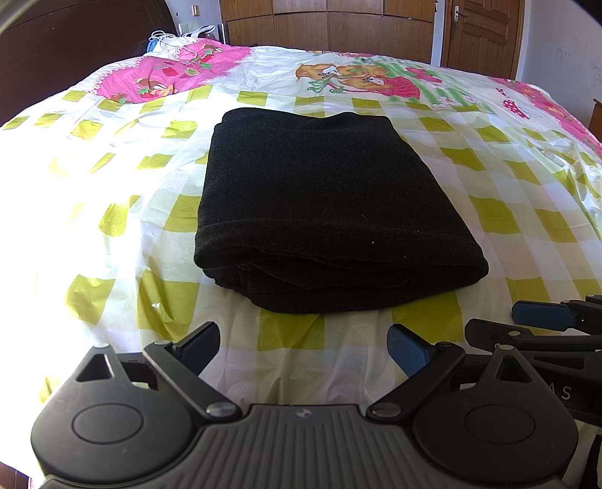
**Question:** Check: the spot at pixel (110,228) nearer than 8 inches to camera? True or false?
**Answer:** False.

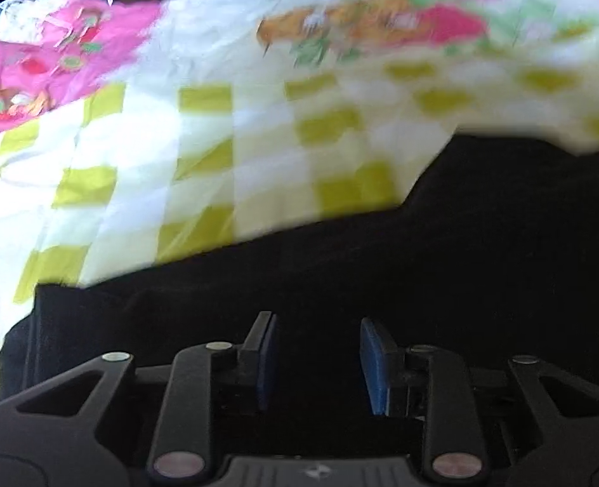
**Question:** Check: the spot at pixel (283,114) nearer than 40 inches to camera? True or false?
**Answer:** True.

